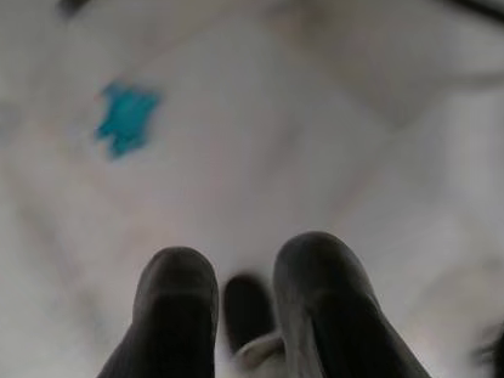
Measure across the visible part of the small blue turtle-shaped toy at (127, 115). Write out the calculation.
True size ≈ 9.2 cm
Edge pixels: (119, 157), (133, 87)
Size in pixels = √((133 - 119)² + (157 - 87)²) = 71 px
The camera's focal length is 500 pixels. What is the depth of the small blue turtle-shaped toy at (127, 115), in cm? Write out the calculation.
Depth = focal length × true size / size in pixels = 500 × 9.2 / 71 = 64.8 cm
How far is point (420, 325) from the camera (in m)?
0.600
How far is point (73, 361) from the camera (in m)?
0.658
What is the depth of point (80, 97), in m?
0.657
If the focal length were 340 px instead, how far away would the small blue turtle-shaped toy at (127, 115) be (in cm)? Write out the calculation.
Depth = focal length × true size / size in pixels = 340 × 9.2 / 71 = 44.1 cm
